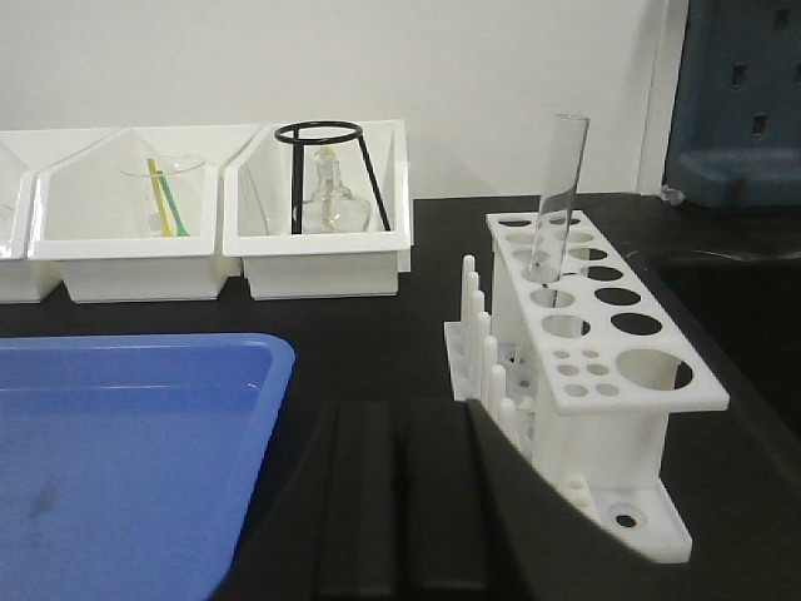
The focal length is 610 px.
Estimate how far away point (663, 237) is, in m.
0.649
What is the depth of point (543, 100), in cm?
73.9
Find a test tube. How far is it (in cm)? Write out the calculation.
Location: (568, 138)
Edges: (543, 282), (573, 115)
Span in pixels = sqrt((573 - 543)^2 + (282 - 115)^2) = 170 px
True span ≈ 9.2 cm
Distance = focal length * true span / span in pixels = 610 * 9.2 / 170 = 33.0 cm
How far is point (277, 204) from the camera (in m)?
0.673
